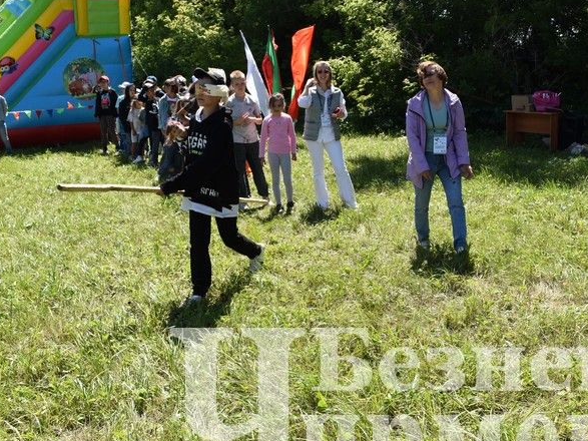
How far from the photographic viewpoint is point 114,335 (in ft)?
15.7

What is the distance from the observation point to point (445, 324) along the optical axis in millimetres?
4594

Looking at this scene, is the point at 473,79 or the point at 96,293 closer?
the point at 96,293

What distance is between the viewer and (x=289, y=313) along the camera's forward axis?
488 cm

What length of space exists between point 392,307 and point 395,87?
13.5 m

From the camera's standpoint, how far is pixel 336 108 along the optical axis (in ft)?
25.9

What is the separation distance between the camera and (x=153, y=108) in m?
12.4

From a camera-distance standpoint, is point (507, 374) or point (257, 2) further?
point (257, 2)

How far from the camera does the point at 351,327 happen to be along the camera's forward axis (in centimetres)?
461

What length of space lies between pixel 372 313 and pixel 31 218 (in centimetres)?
534

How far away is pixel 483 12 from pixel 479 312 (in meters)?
13.4

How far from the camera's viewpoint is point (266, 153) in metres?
8.91

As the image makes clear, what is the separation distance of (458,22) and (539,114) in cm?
466

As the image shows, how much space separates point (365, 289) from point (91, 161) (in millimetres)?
10084

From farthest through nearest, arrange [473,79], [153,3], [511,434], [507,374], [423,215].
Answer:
[153,3] > [473,79] > [423,215] > [507,374] > [511,434]

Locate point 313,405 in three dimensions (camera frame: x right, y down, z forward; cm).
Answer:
(11, 103, 365)

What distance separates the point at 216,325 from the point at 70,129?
13572 mm

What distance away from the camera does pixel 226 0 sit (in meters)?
25.4

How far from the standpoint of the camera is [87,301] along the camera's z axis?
549cm

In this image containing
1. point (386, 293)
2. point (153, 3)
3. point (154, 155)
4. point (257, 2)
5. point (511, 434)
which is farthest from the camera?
point (153, 3)

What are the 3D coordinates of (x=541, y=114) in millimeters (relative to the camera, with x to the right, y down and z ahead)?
(5145, -2199, 13349)

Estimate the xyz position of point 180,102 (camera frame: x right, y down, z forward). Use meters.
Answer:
(-1.58, -1.65, 9.41)

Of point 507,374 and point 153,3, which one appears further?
point 153,3
